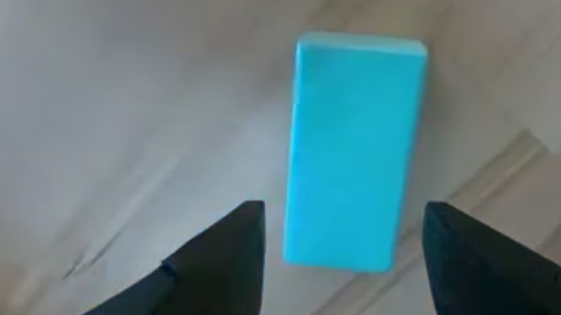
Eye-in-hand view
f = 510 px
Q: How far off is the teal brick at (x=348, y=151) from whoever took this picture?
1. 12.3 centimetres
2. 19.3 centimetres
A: 1. 12.3 centimetres
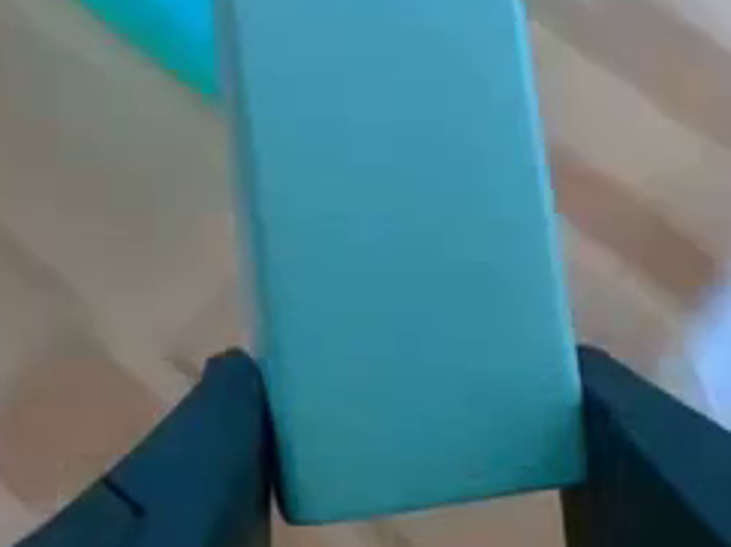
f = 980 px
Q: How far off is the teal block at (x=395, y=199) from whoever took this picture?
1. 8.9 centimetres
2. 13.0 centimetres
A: 1. 8.9 centimetres
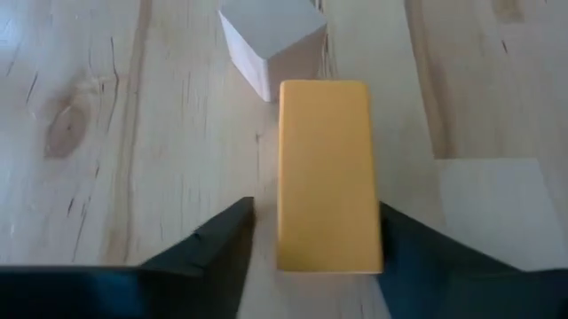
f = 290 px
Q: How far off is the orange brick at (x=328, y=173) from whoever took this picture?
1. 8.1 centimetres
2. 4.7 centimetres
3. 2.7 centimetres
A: 1. 8.1 centimetres
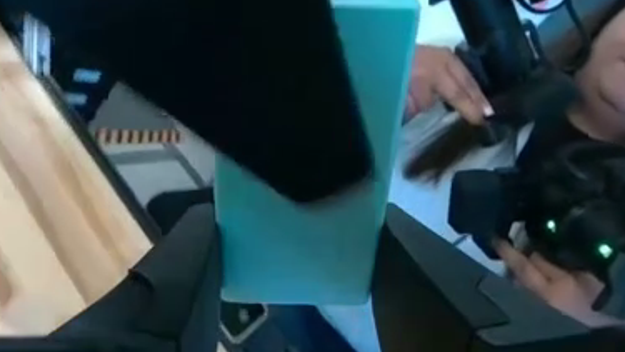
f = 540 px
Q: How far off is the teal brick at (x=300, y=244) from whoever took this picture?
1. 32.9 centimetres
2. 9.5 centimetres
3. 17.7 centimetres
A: 2. 9.5 centimetres
